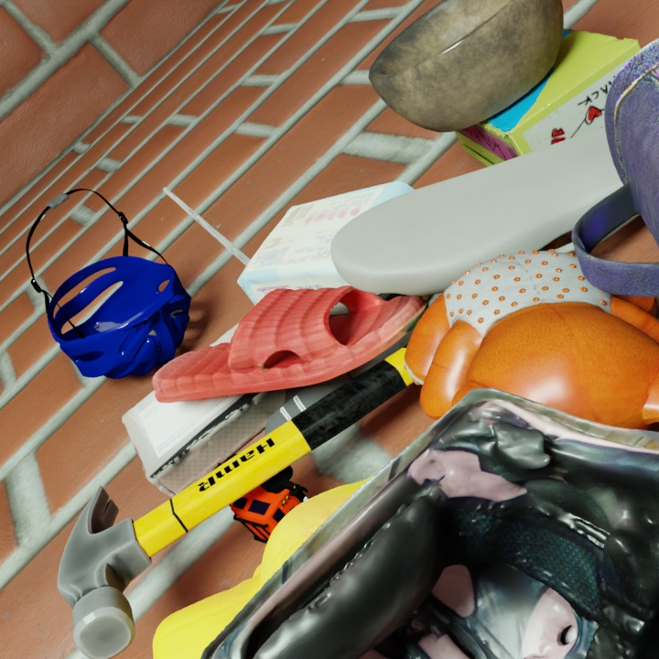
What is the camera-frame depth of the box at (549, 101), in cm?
73.1
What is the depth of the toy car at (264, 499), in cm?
61.7
